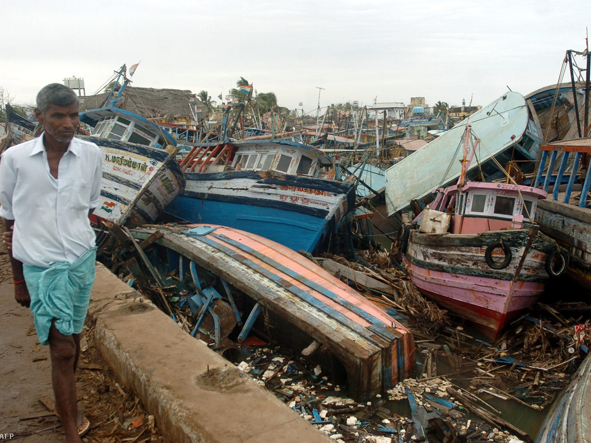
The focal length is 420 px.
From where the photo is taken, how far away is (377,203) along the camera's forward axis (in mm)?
14756

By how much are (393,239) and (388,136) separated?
16.6m

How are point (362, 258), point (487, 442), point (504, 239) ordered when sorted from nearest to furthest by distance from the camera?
point (487, 442) → point (504, 239) → point (362, 258)

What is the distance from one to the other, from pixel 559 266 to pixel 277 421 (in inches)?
247

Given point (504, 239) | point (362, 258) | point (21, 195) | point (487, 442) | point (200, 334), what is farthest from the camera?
point (362, 258)

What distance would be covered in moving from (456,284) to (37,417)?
6234mm

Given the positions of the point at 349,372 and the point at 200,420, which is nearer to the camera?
the point at 200,420

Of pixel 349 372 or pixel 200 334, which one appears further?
pixel 200 334

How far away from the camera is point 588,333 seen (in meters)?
5.68

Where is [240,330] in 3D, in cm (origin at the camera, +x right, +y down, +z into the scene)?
(-70, 139, 539)

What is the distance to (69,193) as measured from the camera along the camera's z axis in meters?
2.09

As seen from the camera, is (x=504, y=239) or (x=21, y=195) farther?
(x=504, y=239)

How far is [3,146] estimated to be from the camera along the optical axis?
16.9m

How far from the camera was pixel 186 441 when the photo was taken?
82.8 inches

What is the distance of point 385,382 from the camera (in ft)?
14.3

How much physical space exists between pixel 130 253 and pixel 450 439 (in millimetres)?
5862

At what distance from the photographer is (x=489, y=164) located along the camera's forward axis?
11.8m

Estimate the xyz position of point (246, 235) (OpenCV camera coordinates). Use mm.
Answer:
(-815, 237, 7100)

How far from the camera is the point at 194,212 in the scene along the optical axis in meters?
11.2

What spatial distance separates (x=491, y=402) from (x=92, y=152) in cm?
493

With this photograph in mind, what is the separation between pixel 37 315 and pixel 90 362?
126 cm

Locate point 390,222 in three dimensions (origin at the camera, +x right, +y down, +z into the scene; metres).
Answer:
(3.03, 0.02, 13.46)

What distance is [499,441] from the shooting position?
4024mm
